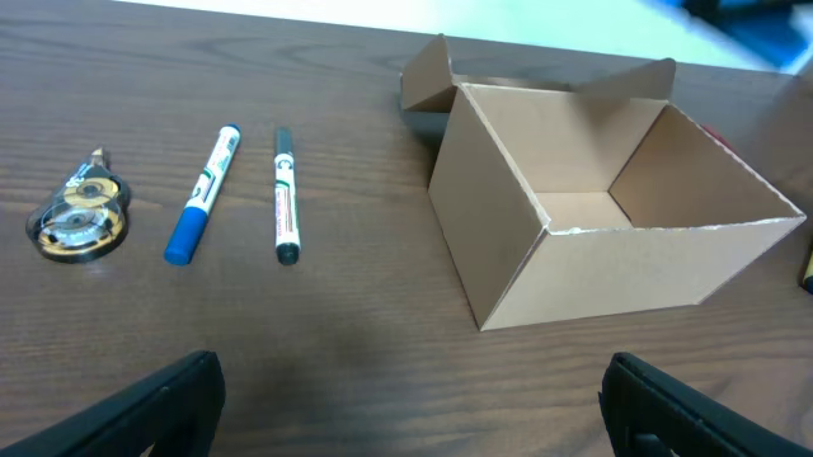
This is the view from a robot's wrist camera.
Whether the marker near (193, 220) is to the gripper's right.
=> Nope
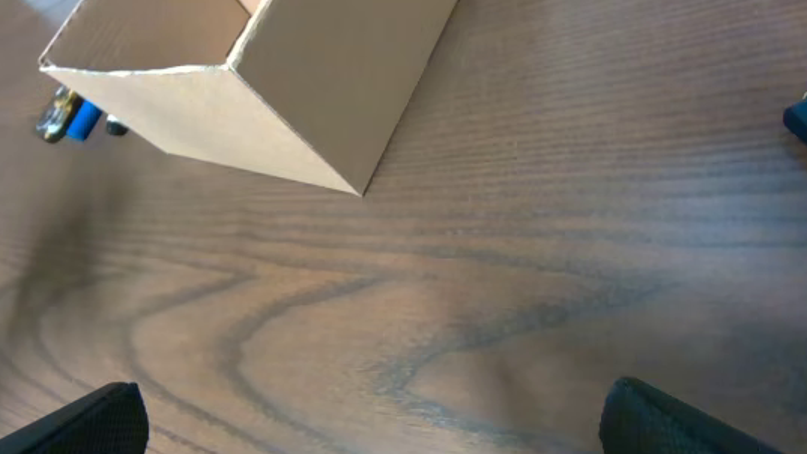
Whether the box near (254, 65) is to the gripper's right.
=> Nope
